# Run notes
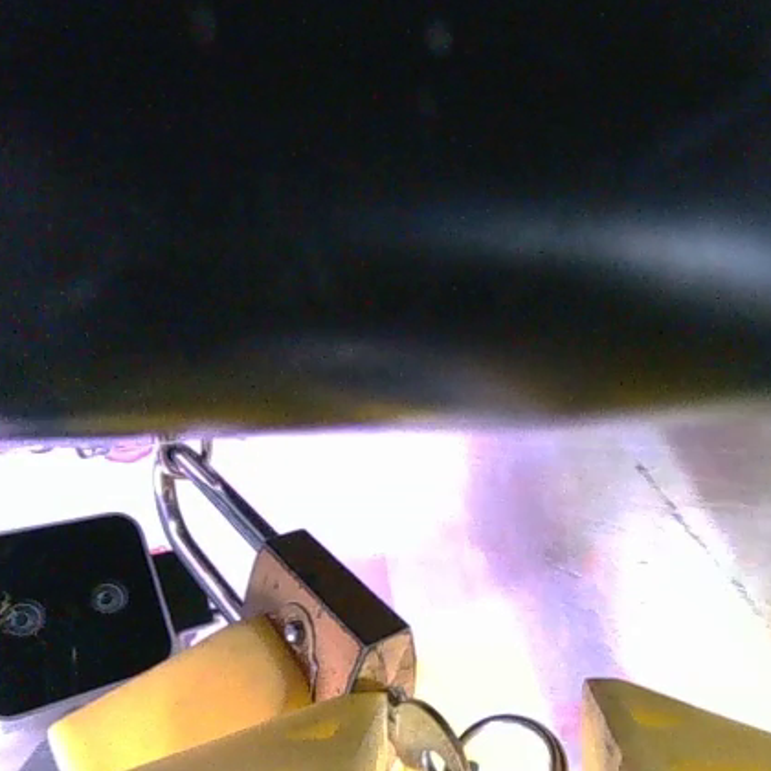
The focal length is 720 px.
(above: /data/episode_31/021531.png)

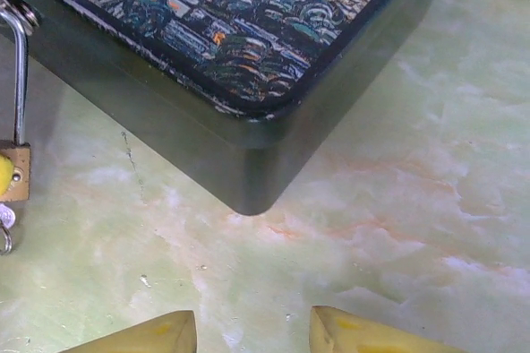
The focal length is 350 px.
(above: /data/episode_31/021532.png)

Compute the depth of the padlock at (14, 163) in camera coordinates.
From the lens, the padlock at (14, 163) is about 150 millimeters away.
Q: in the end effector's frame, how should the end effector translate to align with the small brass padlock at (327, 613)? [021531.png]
The alignment correction needed for the small brass padlock at (327, 613) in the gripper's own frame is 20 millimeters left and 14 millimeters up.
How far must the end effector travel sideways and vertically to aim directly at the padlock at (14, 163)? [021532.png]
Aiming the tool tip at the padlock at (14, 163) without moving forward requires 102 millimeters left and 19 millimeters up.
